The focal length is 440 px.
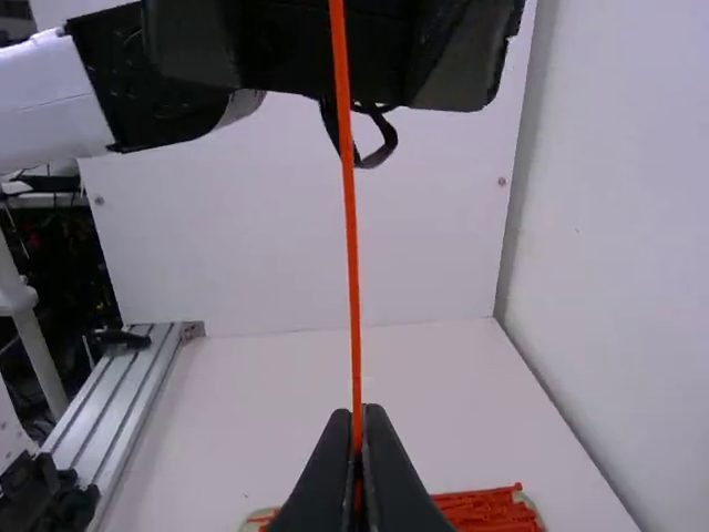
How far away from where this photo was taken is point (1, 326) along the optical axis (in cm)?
196.3

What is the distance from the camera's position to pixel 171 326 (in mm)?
867

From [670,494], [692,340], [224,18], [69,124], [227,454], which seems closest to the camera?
[224,18]

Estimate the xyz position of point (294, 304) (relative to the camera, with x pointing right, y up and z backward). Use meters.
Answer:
(-0.125, -0.067, -0.879)

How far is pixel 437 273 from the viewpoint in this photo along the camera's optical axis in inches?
34.92

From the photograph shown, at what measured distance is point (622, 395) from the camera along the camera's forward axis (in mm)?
590

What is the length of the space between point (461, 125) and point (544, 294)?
33.6 cm

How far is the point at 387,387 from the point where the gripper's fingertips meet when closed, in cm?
68.6

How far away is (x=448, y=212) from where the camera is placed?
83.4 centimetres

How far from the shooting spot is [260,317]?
0.887 m

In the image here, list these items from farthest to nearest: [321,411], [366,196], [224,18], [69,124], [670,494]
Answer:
[366,196]
[321,411]
[670,494]
[69,124]
[224,18]

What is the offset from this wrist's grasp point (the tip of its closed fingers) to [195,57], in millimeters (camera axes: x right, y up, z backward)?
(-36, 82, -1)

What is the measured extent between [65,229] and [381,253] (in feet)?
4.798

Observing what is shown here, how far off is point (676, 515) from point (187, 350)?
79.8cm

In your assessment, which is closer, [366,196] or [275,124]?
[275,124]

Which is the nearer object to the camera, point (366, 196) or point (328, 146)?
point (328, 146)

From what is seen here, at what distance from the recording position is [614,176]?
586 millimetres

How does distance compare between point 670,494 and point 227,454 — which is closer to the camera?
point 670,494

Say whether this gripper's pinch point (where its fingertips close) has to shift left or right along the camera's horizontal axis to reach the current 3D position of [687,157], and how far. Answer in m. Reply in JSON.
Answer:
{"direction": "right", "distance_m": 0.362}

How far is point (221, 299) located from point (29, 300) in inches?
20.36

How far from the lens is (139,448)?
2.097 ft

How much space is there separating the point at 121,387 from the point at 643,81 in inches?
34.28

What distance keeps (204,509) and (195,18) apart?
0.617 meters

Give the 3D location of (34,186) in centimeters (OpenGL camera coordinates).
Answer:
(-113.6, 29.9, -152.2)

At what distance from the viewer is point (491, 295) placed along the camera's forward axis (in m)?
0.929

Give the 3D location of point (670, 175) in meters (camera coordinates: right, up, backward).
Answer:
(0.361, 0.110, -0.493)

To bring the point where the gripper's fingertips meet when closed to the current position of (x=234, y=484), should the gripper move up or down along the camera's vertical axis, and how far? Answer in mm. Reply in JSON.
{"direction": "down", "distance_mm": 258}
